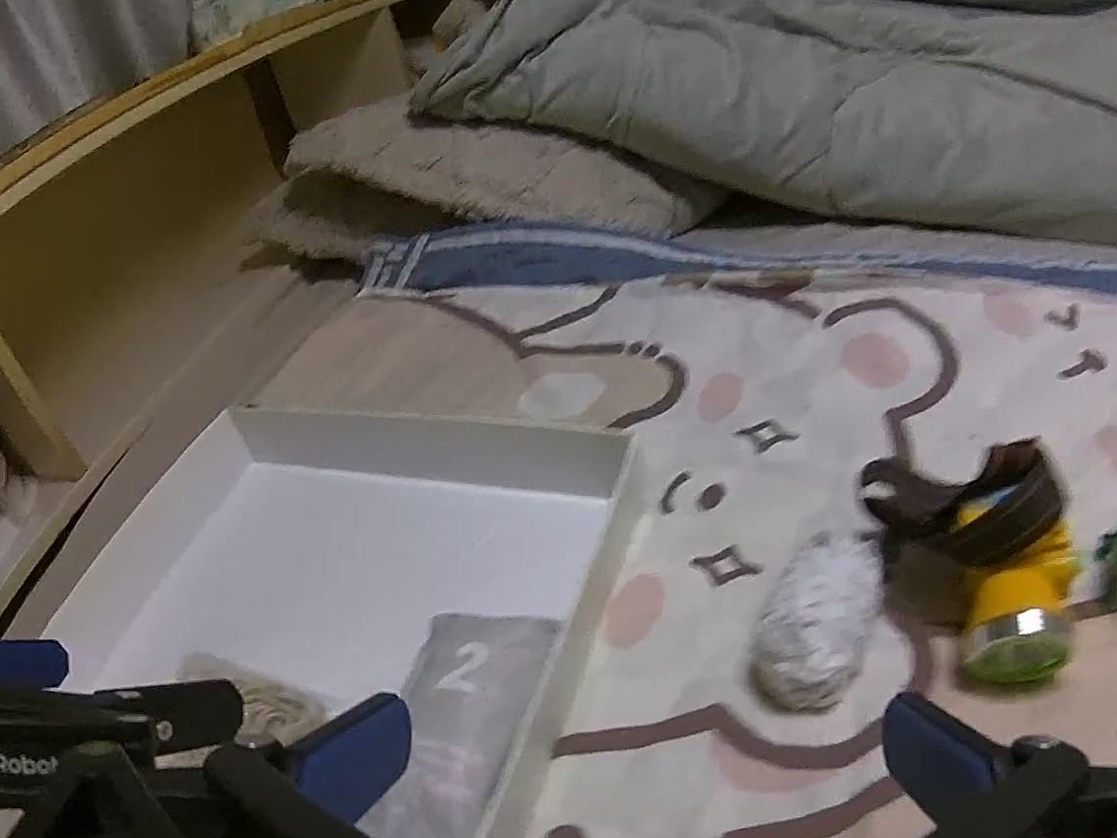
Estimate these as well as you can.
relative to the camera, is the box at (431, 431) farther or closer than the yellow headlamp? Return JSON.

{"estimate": "farther"}

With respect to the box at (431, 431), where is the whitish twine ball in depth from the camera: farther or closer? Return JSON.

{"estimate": "closer"}

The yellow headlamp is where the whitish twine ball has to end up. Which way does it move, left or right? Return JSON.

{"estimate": "right"}

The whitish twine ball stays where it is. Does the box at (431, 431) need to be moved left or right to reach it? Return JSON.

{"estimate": "right"}

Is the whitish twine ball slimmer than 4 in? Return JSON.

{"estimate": true}

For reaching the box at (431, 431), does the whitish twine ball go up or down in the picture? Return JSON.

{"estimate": "up"}

